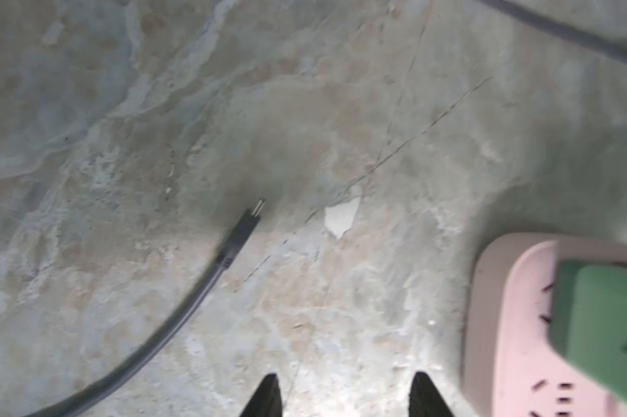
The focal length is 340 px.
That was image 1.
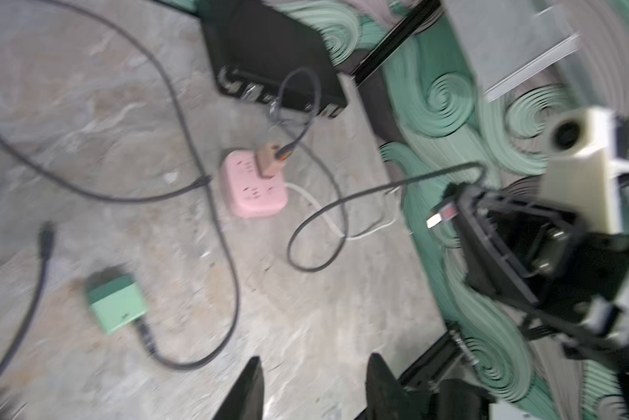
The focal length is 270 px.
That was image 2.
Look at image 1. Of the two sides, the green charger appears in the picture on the right.
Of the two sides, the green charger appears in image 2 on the left.
